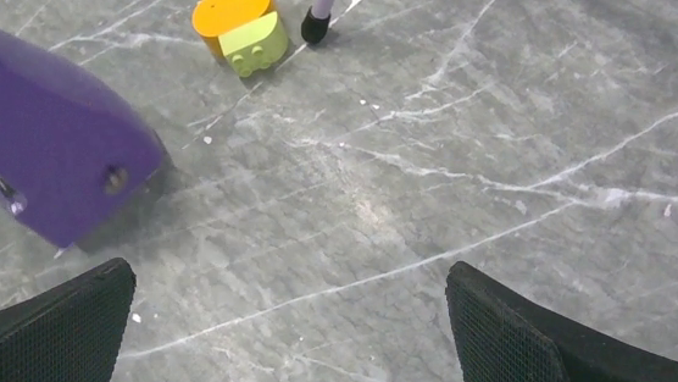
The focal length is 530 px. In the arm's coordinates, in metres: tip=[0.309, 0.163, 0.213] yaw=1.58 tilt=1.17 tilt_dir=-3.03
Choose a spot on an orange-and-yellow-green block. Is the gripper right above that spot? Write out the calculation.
Orange-and-yellow-green block: at (238, 25)
Going straight down, the gripper lands at: (377, 322)
Gap right in the image ≈ -0.091 m
Gap up in the image ≈ 0.215 m
Image right, in the arm's axes = (cos(yaw), sin(yaw)) = (cos(1.58), sin(1.58)) = (-0.009, 1.000)
Image up, in the arm's axes = (-sin(yaw), cos(yaw)) = (-1.000, -0.009)
Move = gap right × image right + gap up × image up = -0.091 × (-0.009, 1.000) + 0.215 × (-1.000, -0.009) = (-0.214, -0.093) m
New position = tip + move = (0.309, 0.163) + (-0.214, -0.093) = (0.095, 0.070) m
Length of the move = √((-0.214)² + (-0.093)²) = 0.233 m
Lined up (within 0.02 m)? 0.233 ≥ 0.02, so no
